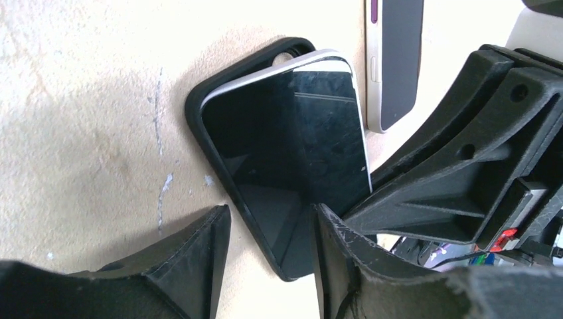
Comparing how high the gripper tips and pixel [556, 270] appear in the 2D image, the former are higher.
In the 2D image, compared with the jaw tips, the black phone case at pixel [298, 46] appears higher.
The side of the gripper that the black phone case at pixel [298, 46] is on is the right.
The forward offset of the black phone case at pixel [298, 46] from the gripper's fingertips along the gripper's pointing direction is 64 mm.
